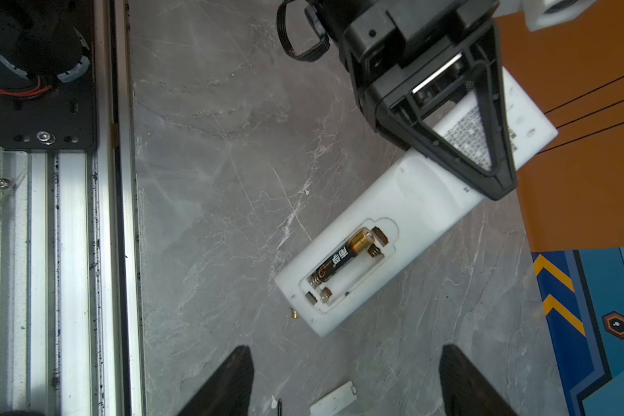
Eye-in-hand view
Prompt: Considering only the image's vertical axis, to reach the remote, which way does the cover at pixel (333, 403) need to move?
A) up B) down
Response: A)

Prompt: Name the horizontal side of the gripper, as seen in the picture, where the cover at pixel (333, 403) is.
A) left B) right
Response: A)

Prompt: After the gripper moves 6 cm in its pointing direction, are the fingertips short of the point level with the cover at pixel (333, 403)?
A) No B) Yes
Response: B)

